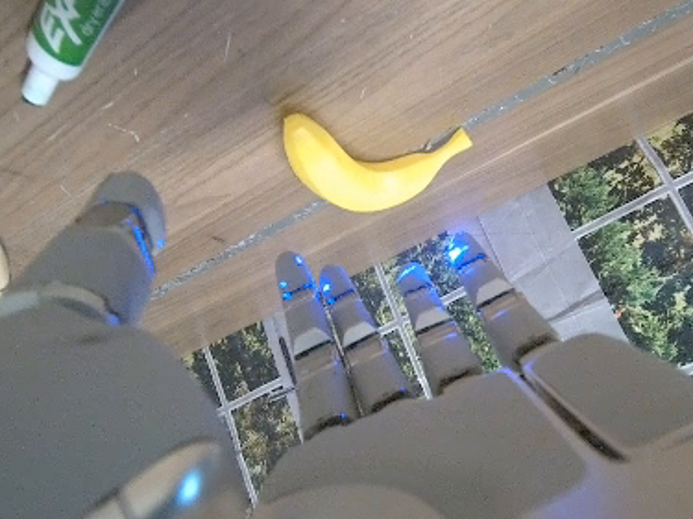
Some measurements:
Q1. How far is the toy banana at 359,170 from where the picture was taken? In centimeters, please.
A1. 30.7 centimeters, roughly.

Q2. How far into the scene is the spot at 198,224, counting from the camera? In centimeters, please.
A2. Roughly 34.6 centimeters from the viewpoint.

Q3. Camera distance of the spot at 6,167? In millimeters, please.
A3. Close to 230 millimeters.

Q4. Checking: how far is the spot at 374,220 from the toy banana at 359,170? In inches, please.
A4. Around 6.6 inches.

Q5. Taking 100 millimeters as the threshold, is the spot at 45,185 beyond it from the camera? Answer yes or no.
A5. yes

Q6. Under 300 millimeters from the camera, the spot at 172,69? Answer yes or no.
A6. yes

